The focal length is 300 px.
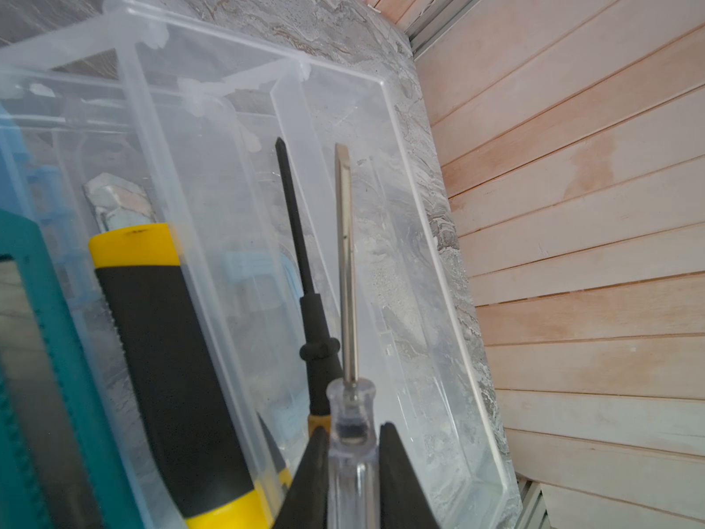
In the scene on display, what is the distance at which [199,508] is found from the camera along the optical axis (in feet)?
0.336

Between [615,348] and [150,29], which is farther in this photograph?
[615,348]

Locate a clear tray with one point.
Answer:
(400, 219)

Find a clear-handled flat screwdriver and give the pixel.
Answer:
(345, 256)

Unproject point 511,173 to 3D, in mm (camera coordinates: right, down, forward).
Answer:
(246, -131, 464)

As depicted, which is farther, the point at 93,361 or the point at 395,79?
the point at 395,79

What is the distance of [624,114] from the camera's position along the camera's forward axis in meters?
0.370

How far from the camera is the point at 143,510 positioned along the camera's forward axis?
0.098 meters

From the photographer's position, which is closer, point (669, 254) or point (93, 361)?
point (93, 361)

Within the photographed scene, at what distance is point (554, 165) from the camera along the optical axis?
0.425 meters

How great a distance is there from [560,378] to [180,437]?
0.521m

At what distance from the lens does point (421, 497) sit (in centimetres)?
6.3

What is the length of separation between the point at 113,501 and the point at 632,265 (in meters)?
0.525

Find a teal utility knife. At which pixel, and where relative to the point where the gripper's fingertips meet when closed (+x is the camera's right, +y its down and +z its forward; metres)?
(7, 366), offset (-0.102, -0.025, -0.006)

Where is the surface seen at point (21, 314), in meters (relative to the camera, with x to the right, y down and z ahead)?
(-0.102, 0.015, 0.091)

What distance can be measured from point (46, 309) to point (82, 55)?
0.247 ft

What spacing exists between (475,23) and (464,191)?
238 mm

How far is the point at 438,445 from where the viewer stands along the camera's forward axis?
0.331 meters

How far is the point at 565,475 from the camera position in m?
0.454

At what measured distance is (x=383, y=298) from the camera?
0.320 m
